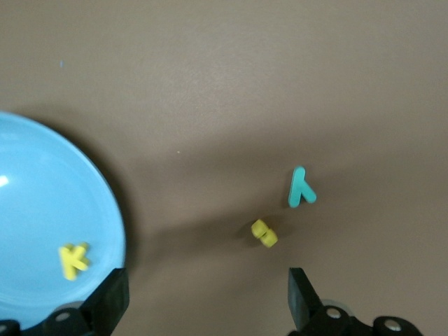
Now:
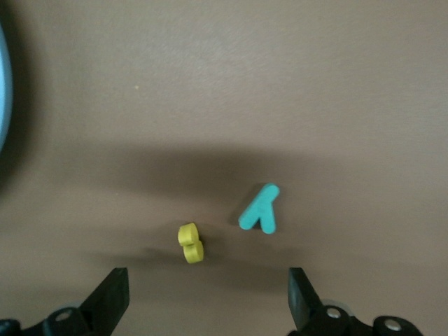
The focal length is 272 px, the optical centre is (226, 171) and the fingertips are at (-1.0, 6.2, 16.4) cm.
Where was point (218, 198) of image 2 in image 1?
[266, 194]
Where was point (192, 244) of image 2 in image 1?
[265, 233]
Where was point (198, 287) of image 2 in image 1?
[284, 261]
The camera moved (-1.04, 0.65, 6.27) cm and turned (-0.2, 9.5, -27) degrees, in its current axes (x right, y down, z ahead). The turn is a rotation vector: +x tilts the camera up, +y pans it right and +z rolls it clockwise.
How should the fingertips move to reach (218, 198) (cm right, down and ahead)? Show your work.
Match in image 1: (266, 194)
Lens distortion: small
Without the rotation = (266, 194) rotated by (0.2, -9.5, 27) degrees = (208, 198)
Shift in x = 208 − 218 = -10 px
Pixels from centre = 208 − 226 = -18 px
Depth = (focal length × move right − pixels from centre × move ahead) ÷ shift = (272 × (-1.04) − (-18) × 6.27) ÷ (-10) = (-282.88 − (-112.86)) ÷ (-10) = -170.02 ÷ (-10) = 17.0 cm
Right of the camera = (x − centre x) × depth ÷ focal length = (218 − 226) × 17.0 ÷ 272 = -0.5 cm
Down from the camera = (y − centre y) × depth ÷ focal length = (198 − 171) × 17.0 ÷ 272 = 1.7 cm
Offset = (right, down, depth) − fingertips = (-0.5, 1.7, 17.0) − (-1.0, 6.2, 16.4) = (0.5, -4.5, 0.6) cm
Would closing now pinch that exact spot? no
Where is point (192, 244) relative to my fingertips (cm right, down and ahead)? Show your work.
Match in image 1: (265, 233)
Lens distortion: small
Without the rotation = (265, 233) rotated by (0.2, -9.5, 27) degrees = (189, 232)
Shift in y = 232 − 244 = -12 px
Pixels from centre = 232 − 171 = 61 px
Depth = (focal length × move down − pixels from centre × move ahead) ÷ shift = (272 × 0.65 − 61 × 6.27) ÷ (-12) = (176.8 − 382.47) ÷ (-12) = -205.67 ÷ (-12) = 17.1 cm
Right of the camera = (x − centre x) × depth ÷ focal length = (192 − 226) × 17.1 ÷ 272 = -2.1 cm
Down from the camera = (y − centre y) × depth ÷ focal length = (244 − 171) × 17.1 ÷ 272 = 4.6 cm
Offset = (right, down, depth) − fingertips = (-2.1, 4.6, 17.1) − (-1.0, 6.2, 16.4) = (-1.1, -1.6, 0.7) cm
Would closing now pinch that exact spot? maybe
